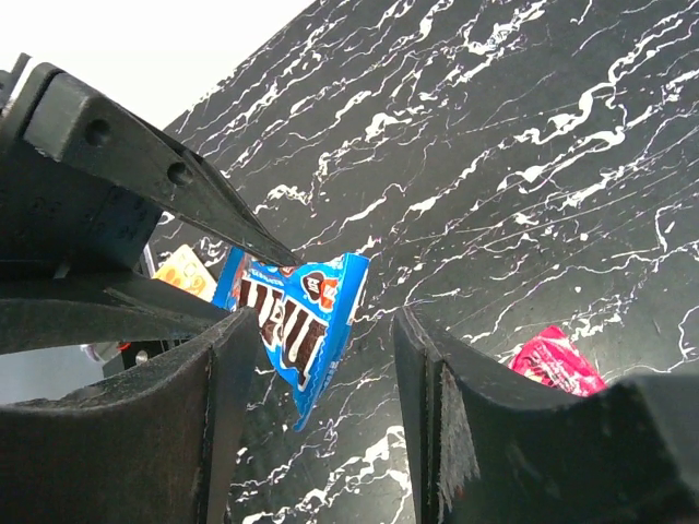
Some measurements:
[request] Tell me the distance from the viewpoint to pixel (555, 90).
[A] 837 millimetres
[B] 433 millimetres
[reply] B
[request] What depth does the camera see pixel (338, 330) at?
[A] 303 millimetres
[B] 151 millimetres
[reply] B
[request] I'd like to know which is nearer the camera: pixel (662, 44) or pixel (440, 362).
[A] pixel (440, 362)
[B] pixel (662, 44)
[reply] A
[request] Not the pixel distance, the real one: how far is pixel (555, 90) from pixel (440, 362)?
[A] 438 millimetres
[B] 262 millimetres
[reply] A
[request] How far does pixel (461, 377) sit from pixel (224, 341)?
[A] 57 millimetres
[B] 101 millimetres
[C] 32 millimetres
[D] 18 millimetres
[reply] A
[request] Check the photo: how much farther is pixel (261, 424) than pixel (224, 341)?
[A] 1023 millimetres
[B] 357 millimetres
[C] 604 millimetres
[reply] B
